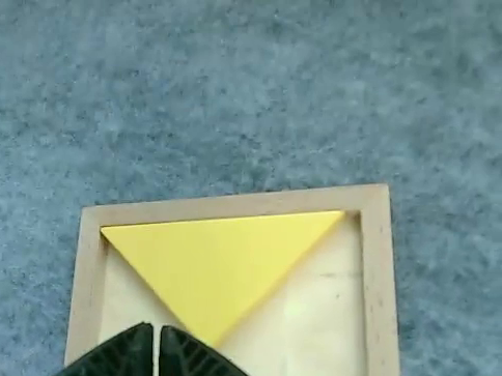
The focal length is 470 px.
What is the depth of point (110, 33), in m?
0.23
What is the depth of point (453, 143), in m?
0.16
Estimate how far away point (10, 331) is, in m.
0.21
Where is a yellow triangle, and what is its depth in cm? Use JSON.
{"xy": [223, 260], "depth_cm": 17.1}
